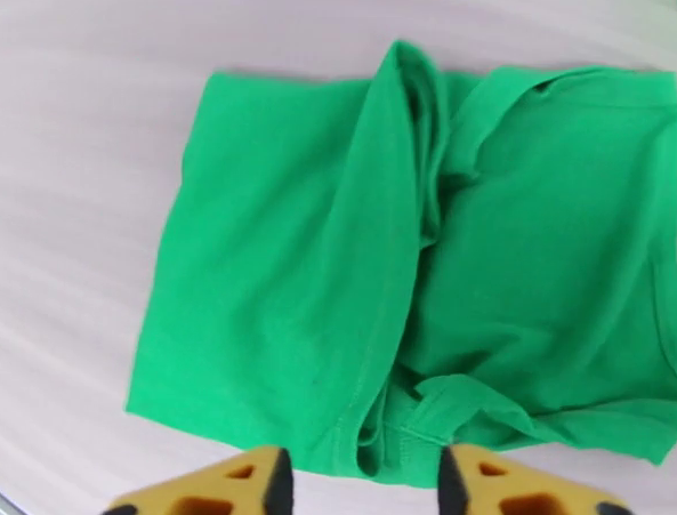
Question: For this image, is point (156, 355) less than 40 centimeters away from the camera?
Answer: yes

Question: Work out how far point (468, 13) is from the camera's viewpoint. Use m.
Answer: 0.293 meters

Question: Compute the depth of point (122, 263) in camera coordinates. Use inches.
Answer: 11.3 inches

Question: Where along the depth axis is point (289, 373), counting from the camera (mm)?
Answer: 256 millimeters

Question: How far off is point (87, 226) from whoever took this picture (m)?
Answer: 0.295 meters

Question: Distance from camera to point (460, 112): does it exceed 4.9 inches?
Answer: yes

